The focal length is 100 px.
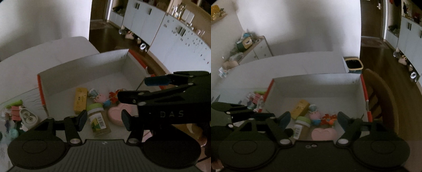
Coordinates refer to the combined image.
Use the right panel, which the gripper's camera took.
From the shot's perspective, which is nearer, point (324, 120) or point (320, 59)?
point (324, 120)

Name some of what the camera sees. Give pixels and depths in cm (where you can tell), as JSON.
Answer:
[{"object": "waste basket", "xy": [353, 65], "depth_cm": 109.6}, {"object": "green lid", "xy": [304, 119], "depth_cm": 26.1}, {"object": "orange-red toy", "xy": [328, 119], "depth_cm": 26.4}, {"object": "wooden chair", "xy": [382, 99]}, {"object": "yellow block", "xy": [300, 109], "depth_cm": 29.7}, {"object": "pink heart-shaped case", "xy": [324, 133], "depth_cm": 23.0}]

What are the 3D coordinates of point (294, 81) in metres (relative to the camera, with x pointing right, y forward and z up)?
(-0.058, 0.307, 0.035)

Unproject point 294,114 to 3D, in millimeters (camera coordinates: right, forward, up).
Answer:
(-57, 290, -65)

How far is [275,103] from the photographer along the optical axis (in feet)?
0.994

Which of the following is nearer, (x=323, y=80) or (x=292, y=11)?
(x=323, y=80)

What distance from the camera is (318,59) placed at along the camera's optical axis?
0.492 metres

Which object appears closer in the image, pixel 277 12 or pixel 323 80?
pixel 323 80

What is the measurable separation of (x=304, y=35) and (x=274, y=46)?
44.2 centimetres

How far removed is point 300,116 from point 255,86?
1.154 feet

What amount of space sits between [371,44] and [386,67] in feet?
2.441

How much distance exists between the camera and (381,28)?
1.559 m

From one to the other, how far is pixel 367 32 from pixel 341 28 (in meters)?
1.442

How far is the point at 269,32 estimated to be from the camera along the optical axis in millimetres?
983

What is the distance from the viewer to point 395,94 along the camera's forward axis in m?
0.976

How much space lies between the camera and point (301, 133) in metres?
0.243

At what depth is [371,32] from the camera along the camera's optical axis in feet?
5.629

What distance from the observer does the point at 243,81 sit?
530 mm
